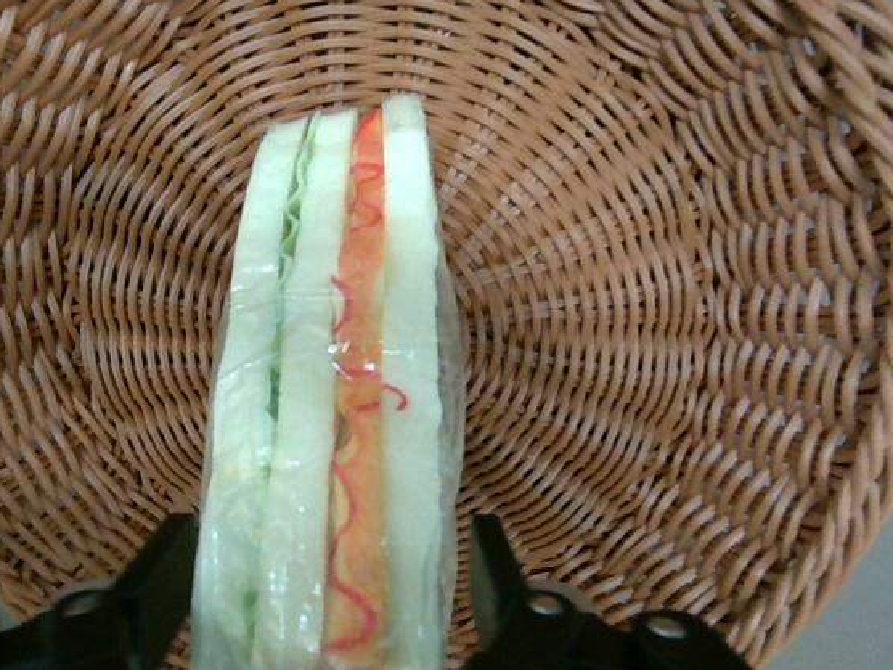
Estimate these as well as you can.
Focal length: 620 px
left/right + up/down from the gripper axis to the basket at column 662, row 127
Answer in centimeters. right: 9.7, up: 11.0
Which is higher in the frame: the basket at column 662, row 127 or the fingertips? the basket at column 662, row 127
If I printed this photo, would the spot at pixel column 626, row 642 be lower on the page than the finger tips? yes
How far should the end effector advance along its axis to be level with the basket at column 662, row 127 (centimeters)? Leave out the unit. 4.2
